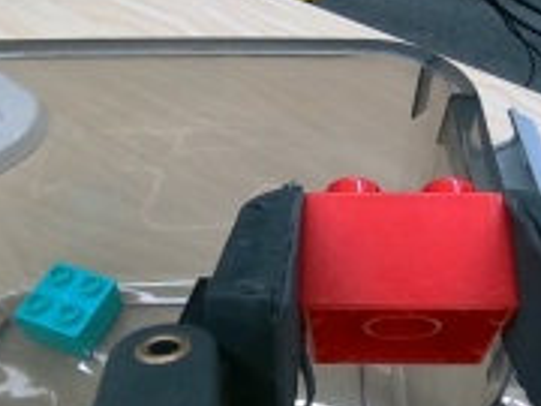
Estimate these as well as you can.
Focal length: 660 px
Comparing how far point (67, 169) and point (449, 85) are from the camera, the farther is point (67, 169).
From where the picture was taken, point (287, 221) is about 0.091 meters away.
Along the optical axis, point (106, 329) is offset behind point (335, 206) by 0.210 meters.
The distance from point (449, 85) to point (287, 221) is 0.153 meters.
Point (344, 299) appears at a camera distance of 0.094 meters.
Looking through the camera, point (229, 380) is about 0.075 meters away.
